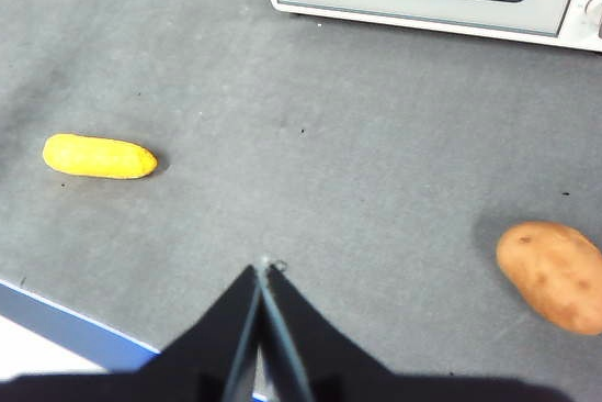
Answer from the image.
the small corn cob est. width	4.3 centimeters.
farther from viewpoint the small corn cob vs the brown potato	The small corn cob.
longest side of the small corn cob	13.0 centimeters.
